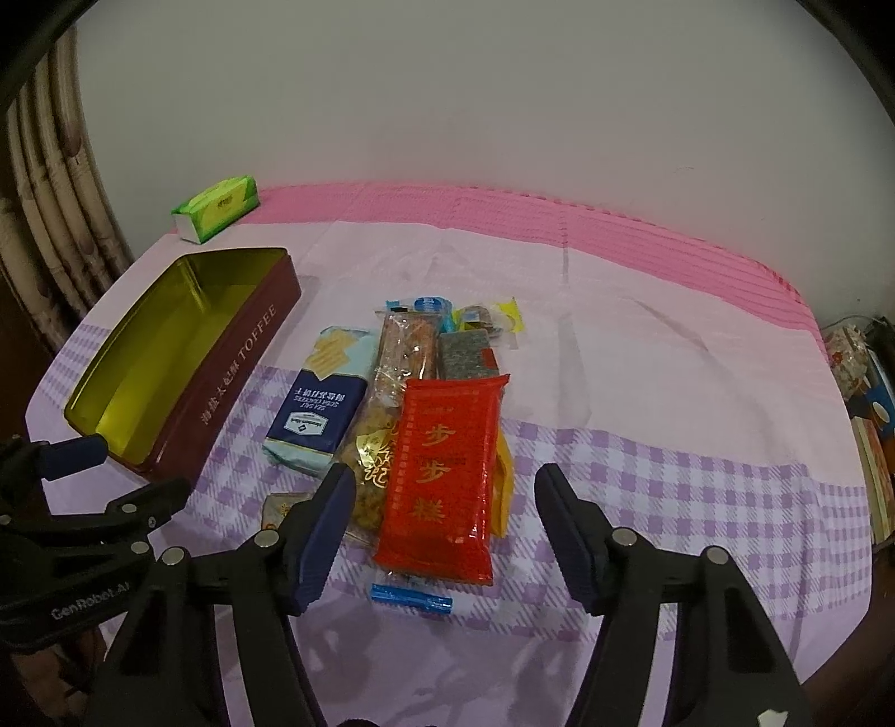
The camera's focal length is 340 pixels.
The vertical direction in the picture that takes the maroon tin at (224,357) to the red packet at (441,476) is down.
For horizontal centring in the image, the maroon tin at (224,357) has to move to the right.
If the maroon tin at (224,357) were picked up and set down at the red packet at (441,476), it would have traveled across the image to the right.
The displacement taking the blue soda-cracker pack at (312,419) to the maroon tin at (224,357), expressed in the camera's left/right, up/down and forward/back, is 72 millimeters to the left, 42 millimeters up and 2 millimeters back.
